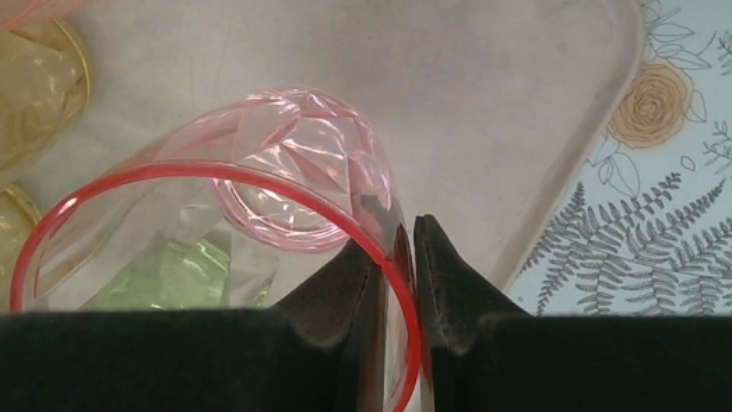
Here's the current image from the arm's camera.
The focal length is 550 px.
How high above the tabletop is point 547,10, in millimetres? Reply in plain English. Point 547,10 is 0 mm above the tabletop.
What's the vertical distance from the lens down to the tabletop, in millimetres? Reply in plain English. The lens's height over the tabletop is 237 mm.
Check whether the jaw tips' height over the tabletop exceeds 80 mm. yes
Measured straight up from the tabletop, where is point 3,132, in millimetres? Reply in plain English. Point 3,132 is 74 mm above the tabletop.
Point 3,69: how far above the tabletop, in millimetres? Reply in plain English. Measured up from the tabletop, point 3,69 is at 62 mm.
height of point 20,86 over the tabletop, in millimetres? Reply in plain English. Measured up from the tabletop, point 20,86 is at 58 mm.
